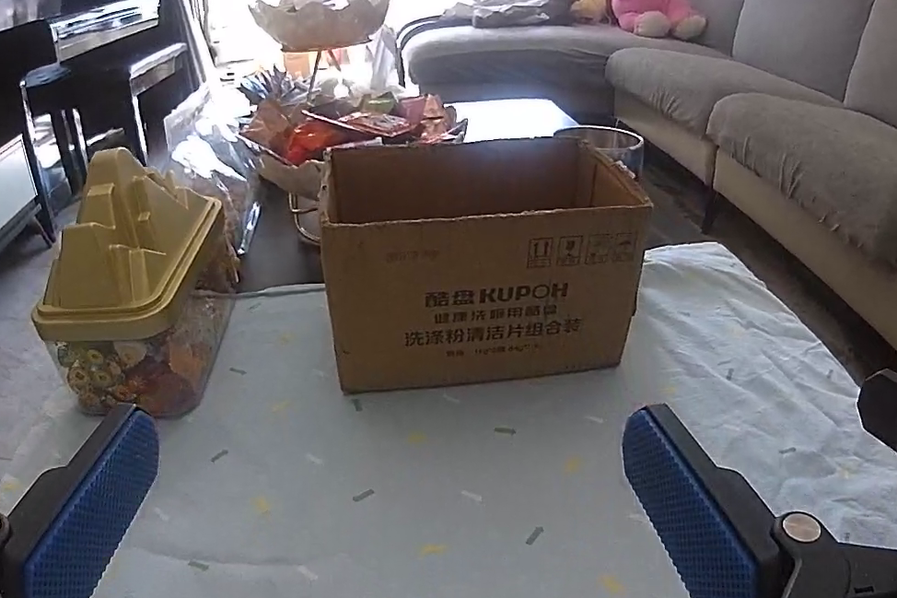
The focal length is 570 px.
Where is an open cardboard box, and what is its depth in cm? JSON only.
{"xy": [483, 270], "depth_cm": 37.8}
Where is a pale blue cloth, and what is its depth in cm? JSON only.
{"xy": [397, 587], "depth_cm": 28.2}
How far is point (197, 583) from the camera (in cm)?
28.2
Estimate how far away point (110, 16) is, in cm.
178.6
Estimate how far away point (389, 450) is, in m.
0.380
